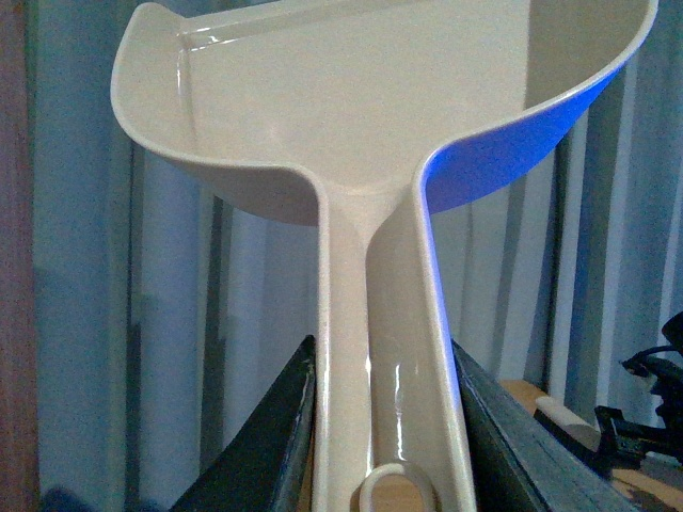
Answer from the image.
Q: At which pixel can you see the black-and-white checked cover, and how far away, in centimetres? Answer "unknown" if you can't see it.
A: unknown
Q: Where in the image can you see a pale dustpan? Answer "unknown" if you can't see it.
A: column 352, row 107
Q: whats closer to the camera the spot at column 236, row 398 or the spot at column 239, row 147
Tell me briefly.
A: the spot at column 239, row 147
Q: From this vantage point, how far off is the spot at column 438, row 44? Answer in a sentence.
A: The depth is 20.3 cm.
